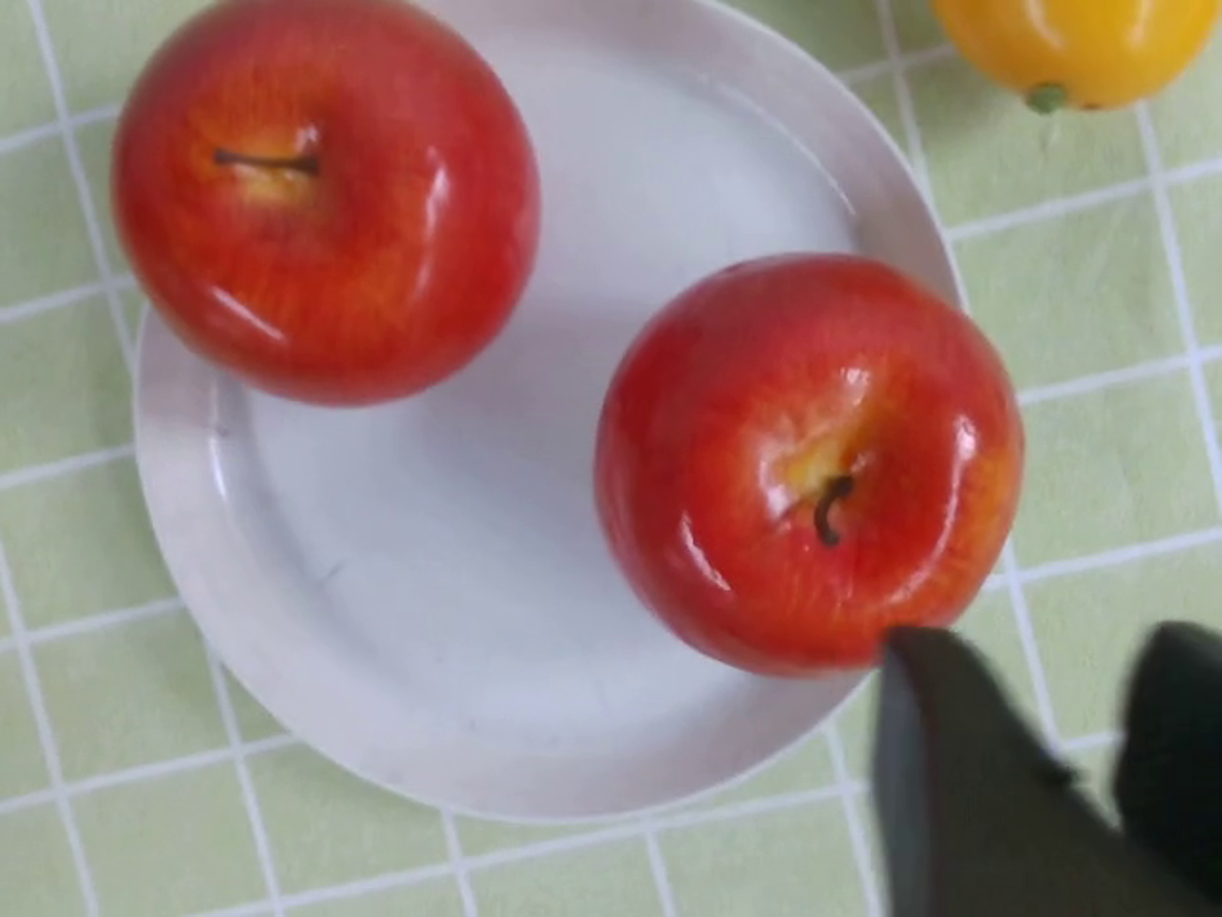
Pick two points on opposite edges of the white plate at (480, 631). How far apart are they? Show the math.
True span: about 18.7 cm
Edge pixels: (291, 730), (860, 103)
Span in the image = sqrt((860 - 291)^2 + (730 - 103)^2) = 847 px
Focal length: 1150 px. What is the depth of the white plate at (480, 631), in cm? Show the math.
Depth = focal length * true span / span in the image = 1150 * 18.7 / 847 = 25.4 cm
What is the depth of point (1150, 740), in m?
0.091
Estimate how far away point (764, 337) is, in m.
0.195
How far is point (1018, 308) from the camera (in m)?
0.259
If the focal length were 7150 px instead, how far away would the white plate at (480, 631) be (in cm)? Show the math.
Depth = focal length * true span / span in the image = 7150 * 18.7 / 847 = 157.9 cm
